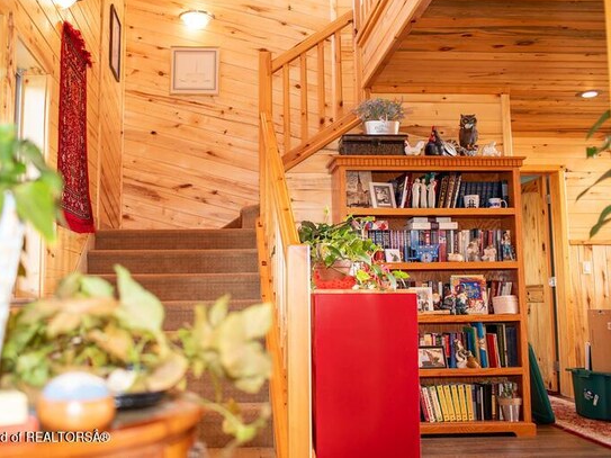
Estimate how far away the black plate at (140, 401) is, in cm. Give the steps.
Endpoints: (114, 399), (166, 393)
True span ≈ 6.2 cm
Apparent span = √((166 - 114)² + (399 - 393)²) = 52 px
Focal length ≈ 660 px
Depth = focal length · true span / apparent span = 660 · 6.2 / 52 = 78.7 cm
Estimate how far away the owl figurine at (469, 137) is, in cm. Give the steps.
Endpoints: (468, 114), (468, 155)
True span ≈ 29.3 cm
Apparent span = 155 - 114 = 41 px
Depth = focal length · true span / apparent span = 660 · 29.3 / 41 = 471.7 cm
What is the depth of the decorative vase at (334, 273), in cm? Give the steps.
Endpoints: (312, 278), (355, 277)
True span ≈ 20.6 cm
Apparent span = √((355 - 312)² + (278 - 277)²) = 43 px
Depth = focal length · true span / apparent span = 660 · 20.6 / 43 = 316.2 cm
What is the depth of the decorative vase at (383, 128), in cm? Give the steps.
Endpoints: (363, 127), (399, 127)
True span ≈ 24.9 cm
Apparent span = 399 - 363 = 36 px
Depth = focal length · true span / apparent span = 660 · 24.9 / 36 = 456.5 cm
